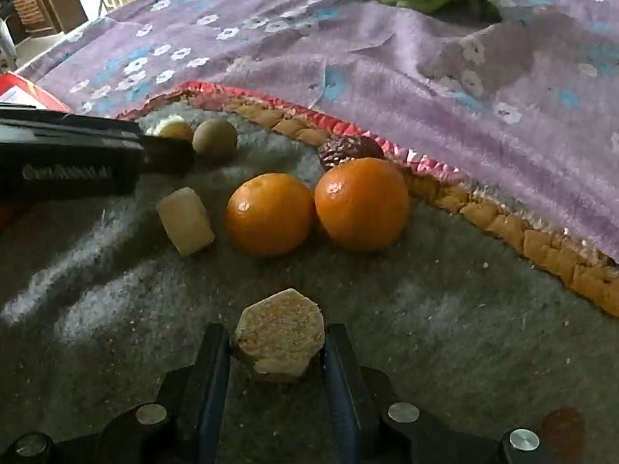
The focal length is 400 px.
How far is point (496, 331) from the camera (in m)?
0.119
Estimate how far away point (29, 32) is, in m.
3.317
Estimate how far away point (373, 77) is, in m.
0.200
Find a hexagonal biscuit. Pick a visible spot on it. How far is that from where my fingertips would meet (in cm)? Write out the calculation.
Where the fingertips would meet: pixel (272, 346), depth ≈ 12.9 cm
Hexagonal biscuit: pixel (279, 335), depth ≈ 11.2 cm
Ahead = object depth − fingertip depth = 11.2 − 12.9 = -1.7 cm
Right of the fingertips ≈ 0.2 cm
Down from the fingertips ≈ -0.8 cm
Straight-line distance = √(ahead² + right² + down²) = √((-1.7)² + 0.2² + (-0.8)²) = 1.9 cm
